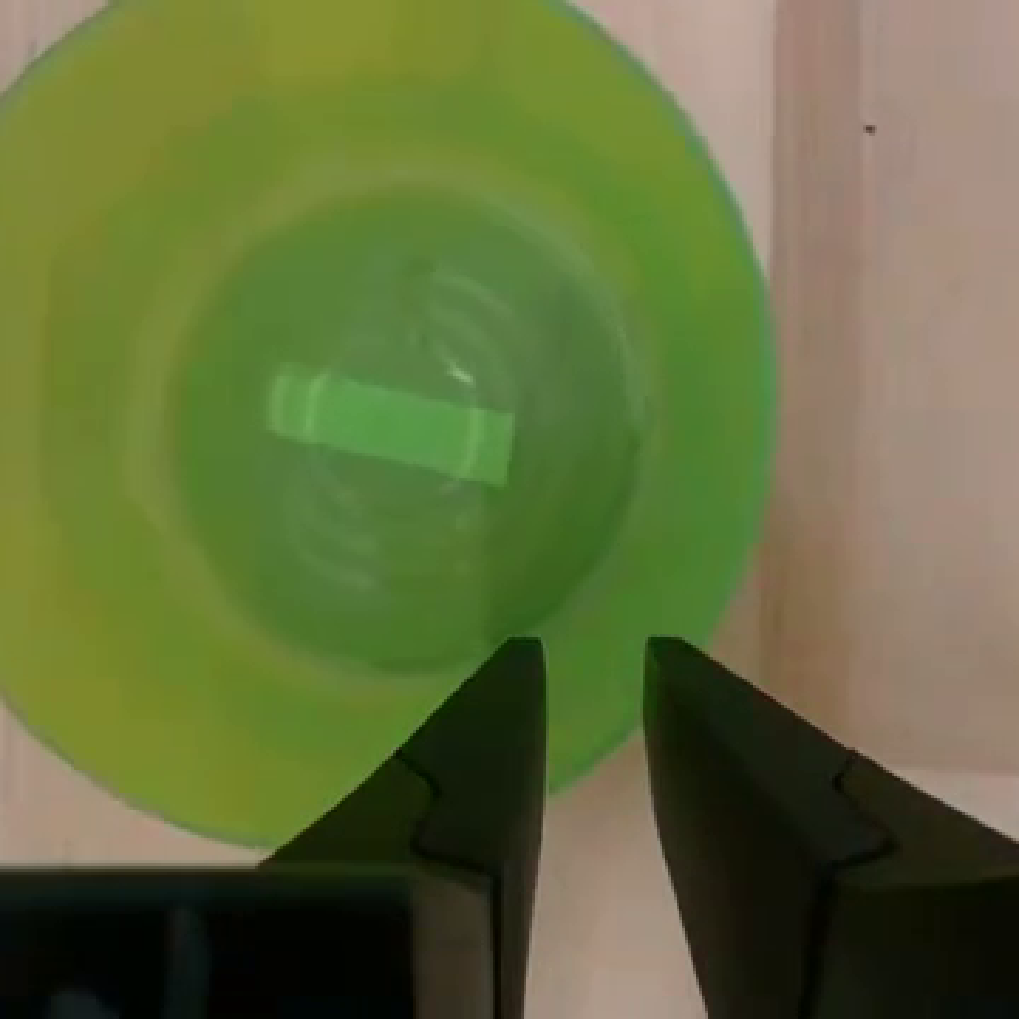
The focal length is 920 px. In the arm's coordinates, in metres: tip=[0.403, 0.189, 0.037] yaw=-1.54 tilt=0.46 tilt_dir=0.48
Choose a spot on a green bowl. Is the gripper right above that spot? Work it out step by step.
Green bowl: at (335, 372)
Spot straight below the gripper: (641, 642)
Offset right in the picture ≈ -0.054 m
Offset up in the picture ≈ 0.048 m
Picture right, in the arm's axes = (cos(yaw), sin(yaw)) = (cos(-1.54), sin(-1.54)) = (0.031, -1.000)
Picture up, in the arm's axes = (-sin(yaw), cos(yaw)) = (1.000, 0.031)
Move = offset right * picture right + offset up * picture up = -0.054 * (0.031, -1.000) + 0.048 * (1.000, 0.031) = (0.046, 0.055) m
Target = tip + move = (0.403, 0.189) + (0.046, 0.055) = (0.449, 0.244) m
Length of the move = sqrt(0.046^2 + 0.055^2) = 0.072 m
Lined up (within 0.02 m)? 0.072 >= 0.02, so no
